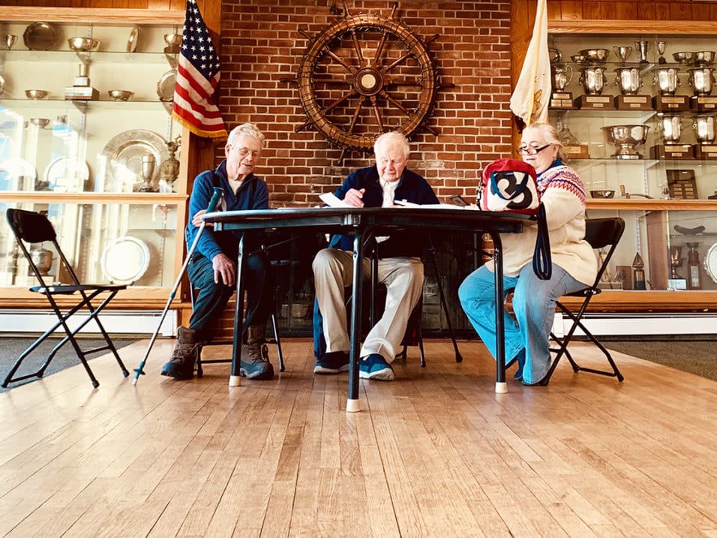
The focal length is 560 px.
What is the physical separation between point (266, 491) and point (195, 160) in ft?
11.6

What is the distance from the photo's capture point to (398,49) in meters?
4.27

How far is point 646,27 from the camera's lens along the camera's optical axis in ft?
14.2

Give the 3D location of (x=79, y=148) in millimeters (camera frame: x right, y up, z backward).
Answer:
(-2142, 923, -4334)

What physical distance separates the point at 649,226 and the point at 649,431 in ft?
10.8

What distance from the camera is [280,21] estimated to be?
14.0ft

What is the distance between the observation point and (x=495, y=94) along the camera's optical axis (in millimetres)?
4271

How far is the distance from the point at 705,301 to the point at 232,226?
12.2 ft

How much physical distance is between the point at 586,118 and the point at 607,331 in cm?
170

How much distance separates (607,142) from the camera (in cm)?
443

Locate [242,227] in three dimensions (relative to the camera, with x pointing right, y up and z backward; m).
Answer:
(-0.42, 0.15, -2.04)

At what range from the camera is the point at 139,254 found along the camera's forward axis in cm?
423

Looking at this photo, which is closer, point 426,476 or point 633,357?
point 426,476

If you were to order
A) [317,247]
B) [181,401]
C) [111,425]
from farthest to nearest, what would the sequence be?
[317,247] > [181,401] > [111,425]

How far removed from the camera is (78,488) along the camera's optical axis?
1.04 metres

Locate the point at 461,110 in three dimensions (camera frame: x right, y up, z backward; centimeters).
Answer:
(79, 121, -427)

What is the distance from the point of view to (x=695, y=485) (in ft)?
3.51

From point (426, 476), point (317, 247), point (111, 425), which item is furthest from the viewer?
point (317, 247)

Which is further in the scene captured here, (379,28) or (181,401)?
(379,28)

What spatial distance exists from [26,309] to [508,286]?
344cm

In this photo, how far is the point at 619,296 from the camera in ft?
13.5

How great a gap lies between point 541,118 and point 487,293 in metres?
2.29

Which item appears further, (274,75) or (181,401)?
(274,75)
